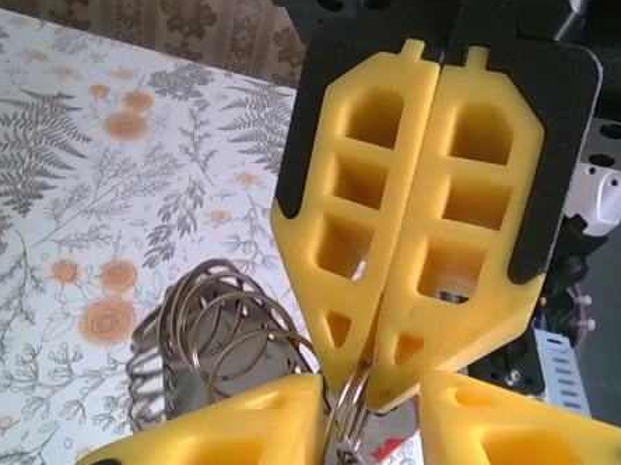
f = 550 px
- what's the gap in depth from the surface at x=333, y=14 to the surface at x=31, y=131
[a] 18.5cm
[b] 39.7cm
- b
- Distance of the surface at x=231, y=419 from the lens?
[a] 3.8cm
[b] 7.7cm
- b
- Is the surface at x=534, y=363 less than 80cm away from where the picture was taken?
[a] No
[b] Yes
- b
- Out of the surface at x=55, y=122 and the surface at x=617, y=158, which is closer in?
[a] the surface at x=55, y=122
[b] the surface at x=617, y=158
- b
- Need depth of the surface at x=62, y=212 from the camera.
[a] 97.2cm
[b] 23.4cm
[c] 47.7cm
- c
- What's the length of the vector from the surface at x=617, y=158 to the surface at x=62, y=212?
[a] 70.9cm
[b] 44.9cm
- b
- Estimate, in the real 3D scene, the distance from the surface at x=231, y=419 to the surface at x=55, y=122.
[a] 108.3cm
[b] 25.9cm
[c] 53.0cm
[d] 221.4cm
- c
